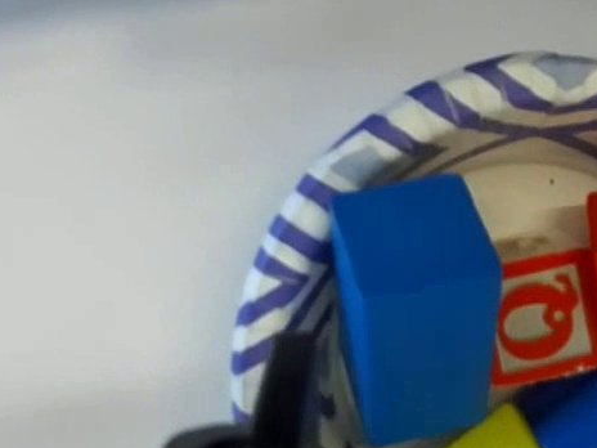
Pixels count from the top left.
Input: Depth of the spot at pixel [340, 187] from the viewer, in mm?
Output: around 229 millimetres
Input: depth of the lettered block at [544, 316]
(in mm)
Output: around 235 millimetres
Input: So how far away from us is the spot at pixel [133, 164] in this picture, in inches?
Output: around 9.8 inches
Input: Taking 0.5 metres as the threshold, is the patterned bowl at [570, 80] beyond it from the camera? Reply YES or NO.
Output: NO
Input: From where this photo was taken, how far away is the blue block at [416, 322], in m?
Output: around 0.211 metres
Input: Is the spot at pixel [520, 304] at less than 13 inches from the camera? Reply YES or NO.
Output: YES
